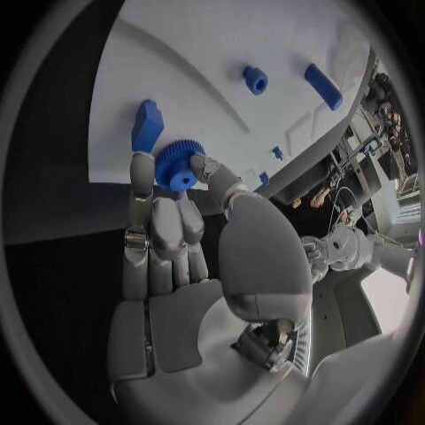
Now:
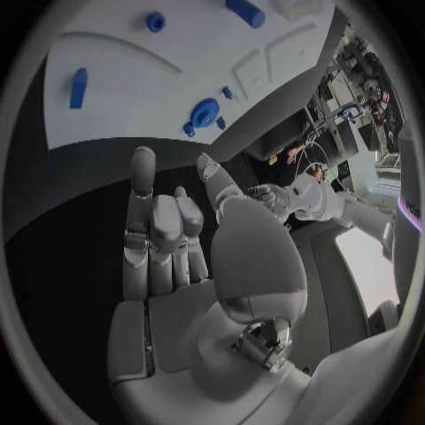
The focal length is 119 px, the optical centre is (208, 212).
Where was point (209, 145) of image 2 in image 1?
hidden
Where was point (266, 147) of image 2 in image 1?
[291, 191]
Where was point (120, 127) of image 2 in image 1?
hidden
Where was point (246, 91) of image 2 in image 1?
[291, 149]
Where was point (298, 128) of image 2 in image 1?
[323, 171]
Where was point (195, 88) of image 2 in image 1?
[253, 147]
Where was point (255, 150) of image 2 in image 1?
[282, 195]
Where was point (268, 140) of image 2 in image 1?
[294, 184]
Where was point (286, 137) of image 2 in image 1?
[311, 181]
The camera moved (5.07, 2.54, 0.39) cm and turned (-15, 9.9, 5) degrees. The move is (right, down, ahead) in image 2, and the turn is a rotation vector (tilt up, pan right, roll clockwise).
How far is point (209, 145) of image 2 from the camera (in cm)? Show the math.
In image 1: hidden, so can't triangulate
Estimated depth ≈ 38.4 cm
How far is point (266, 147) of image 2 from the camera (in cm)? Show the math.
In image 1: (291, 191)
Lens distortion: too large to triangulate
Estimated depth ≈ 125.6 cm
